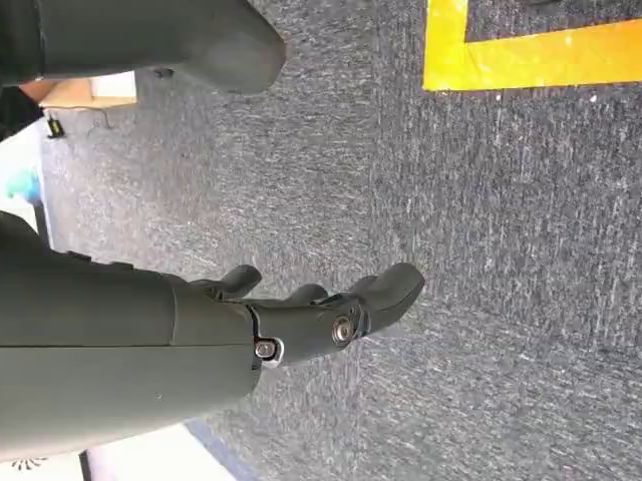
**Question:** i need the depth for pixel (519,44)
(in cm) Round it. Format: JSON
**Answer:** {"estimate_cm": 51}

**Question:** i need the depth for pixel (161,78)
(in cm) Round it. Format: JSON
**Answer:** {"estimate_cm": 117}

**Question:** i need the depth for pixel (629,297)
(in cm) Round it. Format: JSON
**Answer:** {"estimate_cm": 49}

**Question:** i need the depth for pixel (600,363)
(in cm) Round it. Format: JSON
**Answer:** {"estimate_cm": 52}

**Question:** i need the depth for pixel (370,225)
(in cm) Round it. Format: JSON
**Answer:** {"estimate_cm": 73}

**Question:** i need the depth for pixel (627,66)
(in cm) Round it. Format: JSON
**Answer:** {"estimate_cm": 45}

